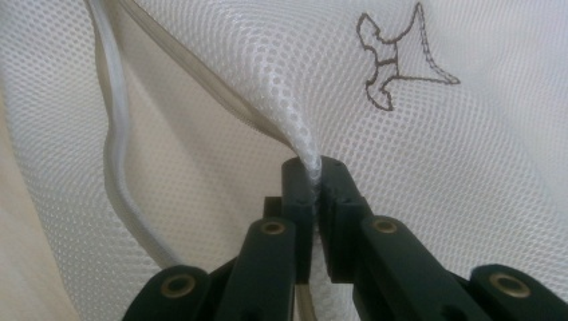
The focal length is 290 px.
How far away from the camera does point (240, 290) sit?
5.3 centimetres

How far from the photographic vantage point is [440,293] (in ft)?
0.163

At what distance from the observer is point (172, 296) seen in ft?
0.178

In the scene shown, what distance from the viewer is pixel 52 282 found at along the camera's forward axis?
16.0cm

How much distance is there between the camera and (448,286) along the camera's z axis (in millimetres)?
51

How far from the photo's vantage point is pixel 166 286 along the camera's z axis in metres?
0.056

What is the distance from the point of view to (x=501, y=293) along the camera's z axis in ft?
0.170

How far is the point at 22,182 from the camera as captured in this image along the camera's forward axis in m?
0.170
